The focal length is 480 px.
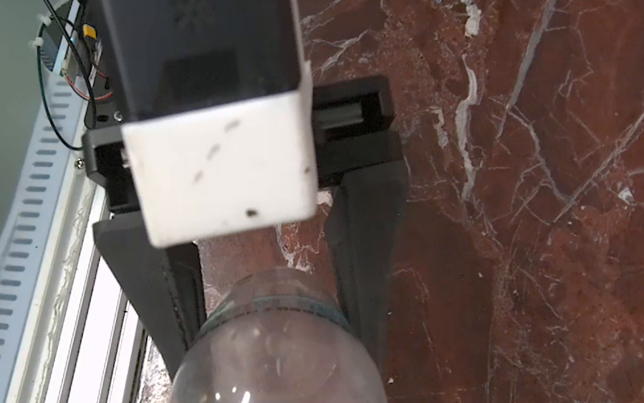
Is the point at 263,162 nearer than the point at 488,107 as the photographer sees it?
Yes

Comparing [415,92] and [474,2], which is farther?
[474,2]

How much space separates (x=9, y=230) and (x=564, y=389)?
43.7 cm

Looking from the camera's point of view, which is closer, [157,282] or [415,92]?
[157,282]

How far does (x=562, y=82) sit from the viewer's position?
429mm

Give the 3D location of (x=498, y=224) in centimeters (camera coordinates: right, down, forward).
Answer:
(13.0, 1.9, 37.9)

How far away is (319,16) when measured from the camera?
464 mm

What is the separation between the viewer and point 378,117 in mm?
163

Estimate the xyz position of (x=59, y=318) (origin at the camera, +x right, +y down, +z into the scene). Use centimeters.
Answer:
(-20.4, 8.5, 35.1)

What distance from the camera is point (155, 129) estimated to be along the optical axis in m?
0.08

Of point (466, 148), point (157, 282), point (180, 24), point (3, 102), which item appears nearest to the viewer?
point (180, 24)

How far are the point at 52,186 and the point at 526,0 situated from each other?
43.7cm

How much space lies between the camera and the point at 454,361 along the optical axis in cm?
33.7

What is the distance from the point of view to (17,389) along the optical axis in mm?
327

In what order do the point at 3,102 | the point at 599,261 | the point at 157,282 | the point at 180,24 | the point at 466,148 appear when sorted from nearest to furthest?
the point at 180,24
the point at 157,282
the point at 599,261
the point at 466,148
the point at 3,102

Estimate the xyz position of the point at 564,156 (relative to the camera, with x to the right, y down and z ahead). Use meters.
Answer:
(0.185, -0.029, 0.401)

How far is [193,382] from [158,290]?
0.113ft

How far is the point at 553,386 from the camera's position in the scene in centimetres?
33.1

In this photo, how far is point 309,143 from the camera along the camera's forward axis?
0.08 meters

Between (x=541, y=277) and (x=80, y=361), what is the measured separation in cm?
34.4

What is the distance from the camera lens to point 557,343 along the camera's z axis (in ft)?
1.12

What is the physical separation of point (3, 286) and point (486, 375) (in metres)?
0.37
